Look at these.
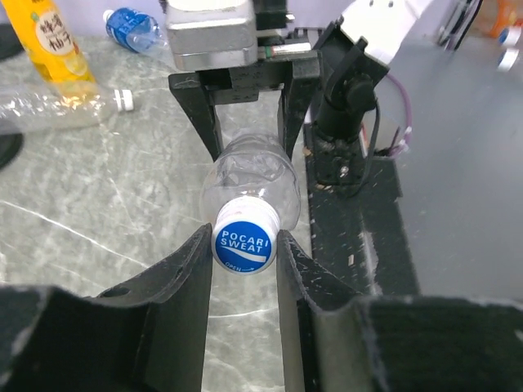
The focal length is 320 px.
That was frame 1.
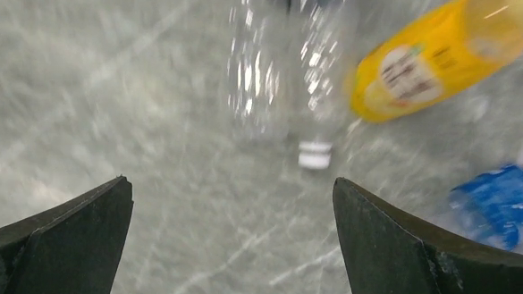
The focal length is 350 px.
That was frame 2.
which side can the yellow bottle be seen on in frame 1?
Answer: left
